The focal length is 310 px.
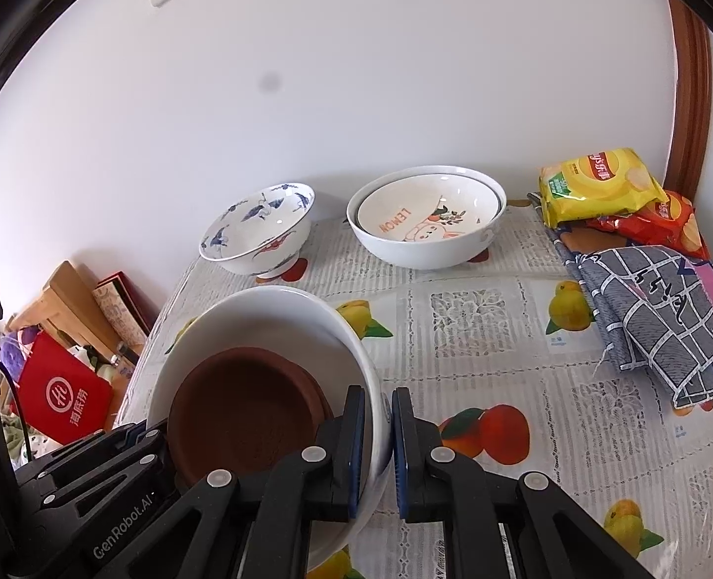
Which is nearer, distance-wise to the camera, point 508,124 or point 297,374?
point 297,374

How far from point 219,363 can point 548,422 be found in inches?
9.65

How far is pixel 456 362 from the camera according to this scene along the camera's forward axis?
0.872 feet

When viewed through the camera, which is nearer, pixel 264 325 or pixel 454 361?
pixel 264 325

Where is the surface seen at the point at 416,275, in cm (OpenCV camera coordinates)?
(7.2, -1.7, 36.0)

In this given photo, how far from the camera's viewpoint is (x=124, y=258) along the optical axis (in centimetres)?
60.5

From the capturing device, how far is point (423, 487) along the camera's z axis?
0.064m

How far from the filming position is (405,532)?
172 mm

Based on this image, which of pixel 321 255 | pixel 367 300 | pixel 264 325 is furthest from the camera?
pixel 321 255

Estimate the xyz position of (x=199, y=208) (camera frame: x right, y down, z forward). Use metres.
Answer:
(-0.301, -0.160, 0.516)

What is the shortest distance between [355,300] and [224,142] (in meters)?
0.348

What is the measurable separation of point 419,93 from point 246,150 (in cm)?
28.0

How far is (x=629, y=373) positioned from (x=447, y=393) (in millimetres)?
187

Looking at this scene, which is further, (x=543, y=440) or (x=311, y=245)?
(x=311, y=245)

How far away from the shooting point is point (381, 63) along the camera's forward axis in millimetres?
337

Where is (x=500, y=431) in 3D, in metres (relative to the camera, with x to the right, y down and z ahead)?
(0.117, 0.114, 0.208)

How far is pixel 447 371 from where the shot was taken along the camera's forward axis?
0.860 ft

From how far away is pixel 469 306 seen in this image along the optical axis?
301 mm

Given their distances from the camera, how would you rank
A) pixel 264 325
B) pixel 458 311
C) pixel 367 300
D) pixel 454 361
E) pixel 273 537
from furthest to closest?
pixel 367 300 → pixel 458 311 → pixel 454 361 → pixel 264 325 → pixel 273 537

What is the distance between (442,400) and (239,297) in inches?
7.56

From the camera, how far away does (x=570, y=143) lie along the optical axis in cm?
36.4

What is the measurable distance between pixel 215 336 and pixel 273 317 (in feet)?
0.115

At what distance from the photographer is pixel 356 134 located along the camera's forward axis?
41.7cm
